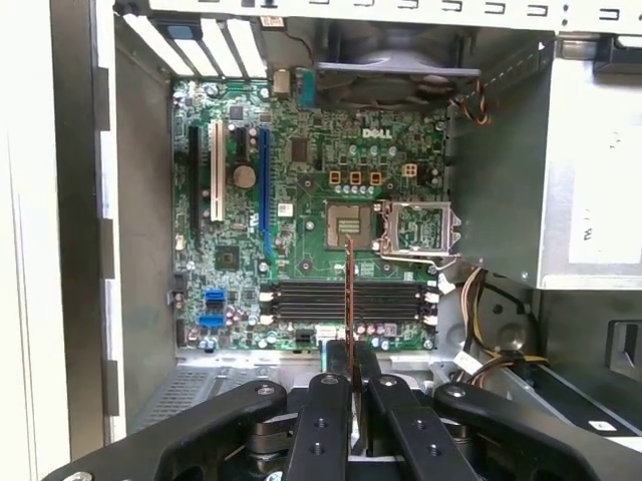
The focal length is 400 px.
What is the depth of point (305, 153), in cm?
35.4
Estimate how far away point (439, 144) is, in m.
0.359
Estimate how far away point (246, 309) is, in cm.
36.9
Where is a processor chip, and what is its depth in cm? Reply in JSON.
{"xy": [348, 219], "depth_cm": 36.3}
